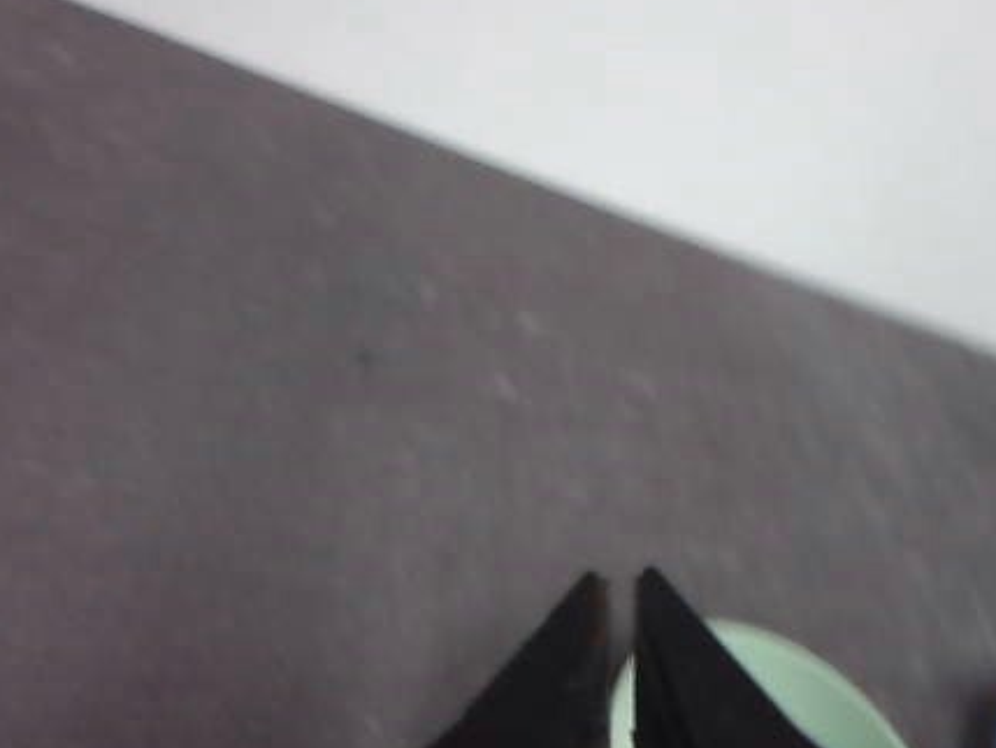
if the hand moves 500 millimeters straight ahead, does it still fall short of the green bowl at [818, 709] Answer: No.
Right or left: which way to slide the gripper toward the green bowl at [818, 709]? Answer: right
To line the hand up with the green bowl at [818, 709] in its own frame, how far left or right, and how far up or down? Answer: Right by 78 millimeters, down by 214 millimeters.
